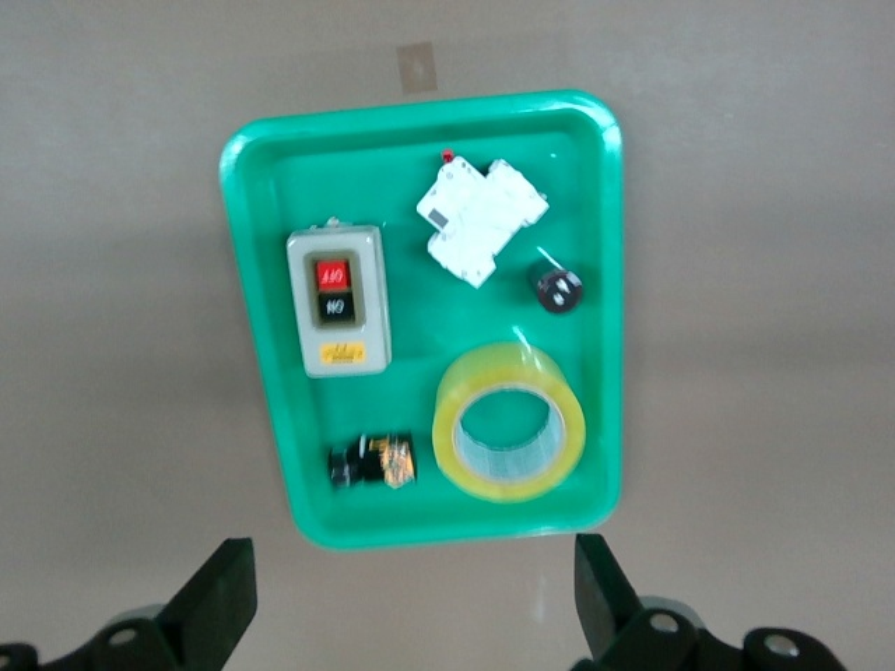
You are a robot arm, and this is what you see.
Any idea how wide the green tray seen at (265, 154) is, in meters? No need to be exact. 0.26 meters or so.
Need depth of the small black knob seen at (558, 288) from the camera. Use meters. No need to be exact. I'd say 0.36 meters.
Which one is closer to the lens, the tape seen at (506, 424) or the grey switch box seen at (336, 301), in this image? The grey switch box is the nearer one.
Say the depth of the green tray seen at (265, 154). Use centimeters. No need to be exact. The depth is 36 centimeters.
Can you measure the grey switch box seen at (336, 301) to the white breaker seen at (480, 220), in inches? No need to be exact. 4 inches or so.
